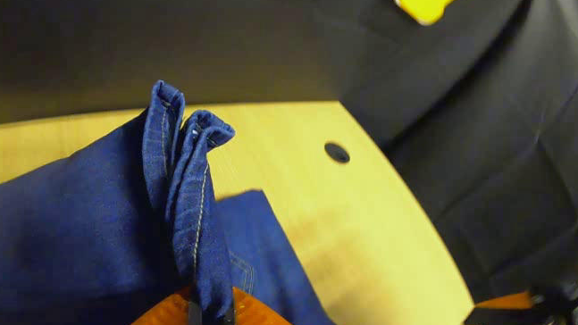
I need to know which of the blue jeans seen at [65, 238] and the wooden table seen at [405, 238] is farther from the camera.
wooden table
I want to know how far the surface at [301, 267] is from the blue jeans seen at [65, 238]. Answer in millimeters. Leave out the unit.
238
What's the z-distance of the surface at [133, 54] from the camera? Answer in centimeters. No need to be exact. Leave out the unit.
23
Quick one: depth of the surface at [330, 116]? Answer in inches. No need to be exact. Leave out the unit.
23
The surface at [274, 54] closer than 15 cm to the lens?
Nope
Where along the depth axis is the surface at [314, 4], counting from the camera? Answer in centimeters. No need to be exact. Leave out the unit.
28
